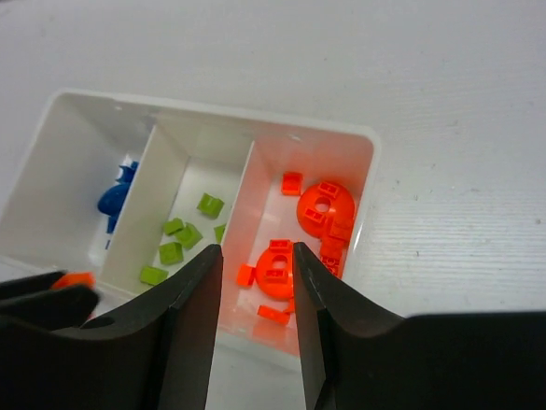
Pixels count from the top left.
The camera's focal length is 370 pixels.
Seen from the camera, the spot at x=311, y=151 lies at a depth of 26 cm.
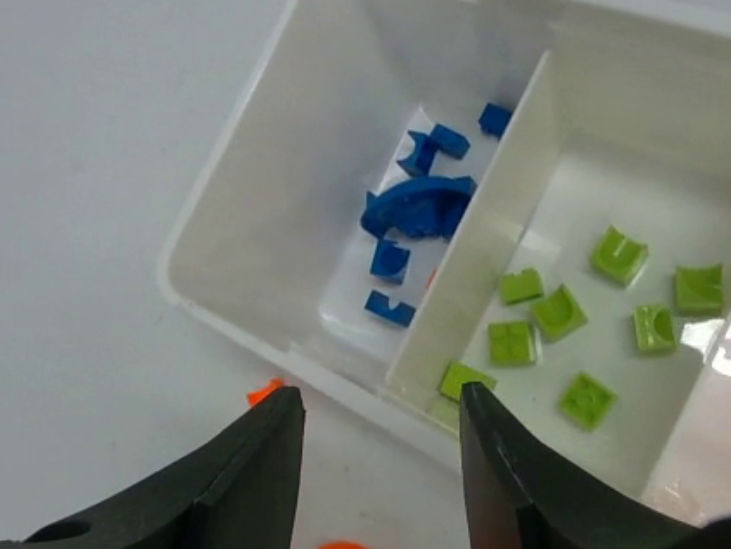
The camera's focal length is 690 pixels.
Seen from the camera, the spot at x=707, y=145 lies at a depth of 23 cm.
